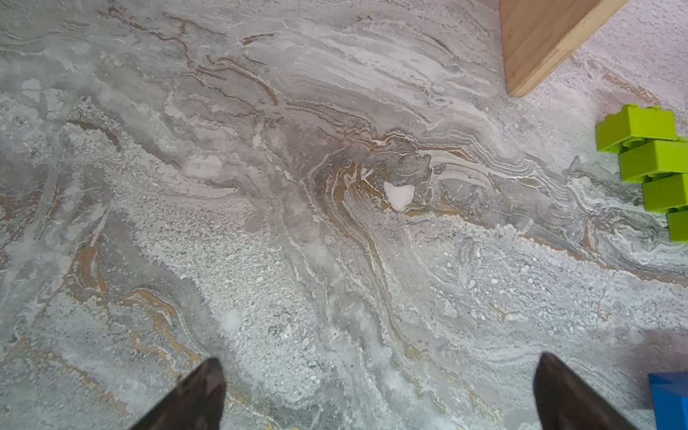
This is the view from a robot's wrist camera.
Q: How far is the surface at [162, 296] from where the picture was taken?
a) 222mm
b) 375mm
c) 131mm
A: a
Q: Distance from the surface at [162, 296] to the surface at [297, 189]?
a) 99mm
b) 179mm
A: a
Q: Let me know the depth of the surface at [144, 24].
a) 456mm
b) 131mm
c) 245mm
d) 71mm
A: c
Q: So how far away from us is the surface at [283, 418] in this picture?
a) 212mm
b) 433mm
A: a
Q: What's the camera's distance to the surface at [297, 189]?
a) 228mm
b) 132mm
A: a
